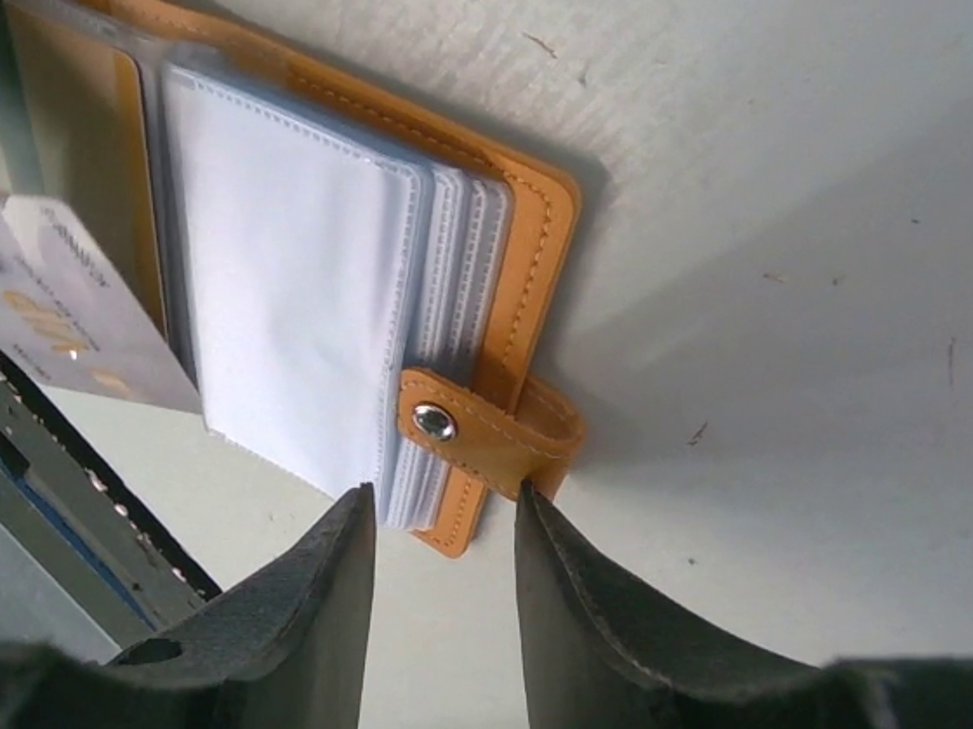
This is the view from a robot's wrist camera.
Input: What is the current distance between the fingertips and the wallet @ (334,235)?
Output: Distance is 0.055 meters.
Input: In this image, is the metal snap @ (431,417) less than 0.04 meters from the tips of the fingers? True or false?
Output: True.
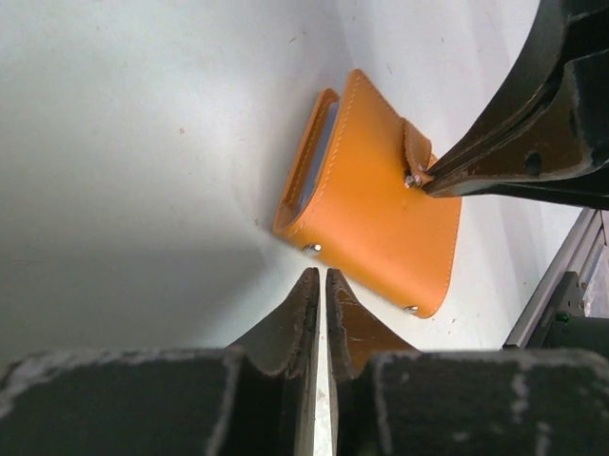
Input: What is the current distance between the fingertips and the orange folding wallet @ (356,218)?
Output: Distance is 0.028 meters.
